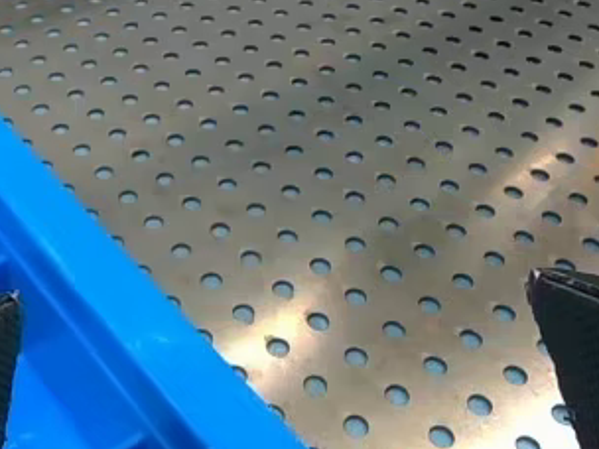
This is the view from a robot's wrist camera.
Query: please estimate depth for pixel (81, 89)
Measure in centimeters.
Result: 29.4 cm.
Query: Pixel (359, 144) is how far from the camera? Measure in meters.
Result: 0.287 m.
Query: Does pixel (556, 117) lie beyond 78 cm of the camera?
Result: No.
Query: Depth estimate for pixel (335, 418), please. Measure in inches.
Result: 8.0 in.
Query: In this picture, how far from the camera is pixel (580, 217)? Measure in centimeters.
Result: 27.2 cm.
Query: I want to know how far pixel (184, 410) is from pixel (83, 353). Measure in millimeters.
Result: 34 mm.
